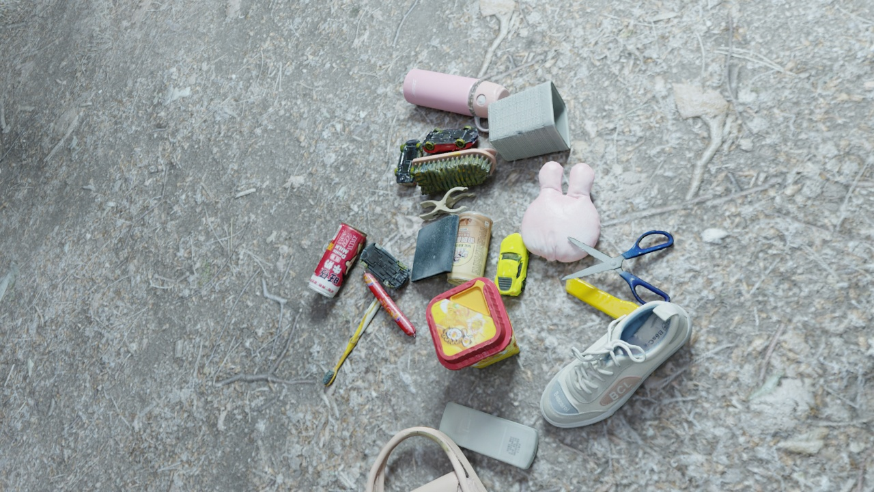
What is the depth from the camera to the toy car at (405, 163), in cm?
114.2
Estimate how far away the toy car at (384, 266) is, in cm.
109.0
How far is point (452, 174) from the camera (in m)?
1.05
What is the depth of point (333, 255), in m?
1.10
